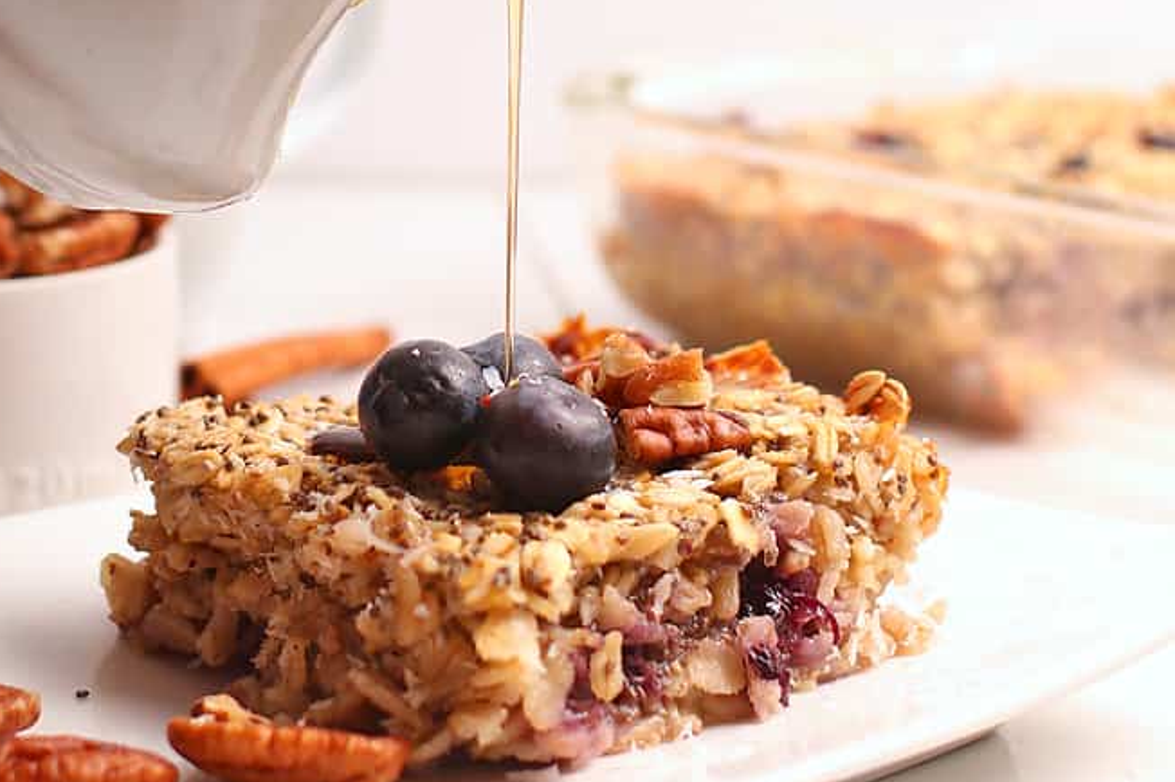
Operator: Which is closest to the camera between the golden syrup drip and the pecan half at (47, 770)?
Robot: pecan half
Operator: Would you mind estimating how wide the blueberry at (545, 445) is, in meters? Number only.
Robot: 0.016
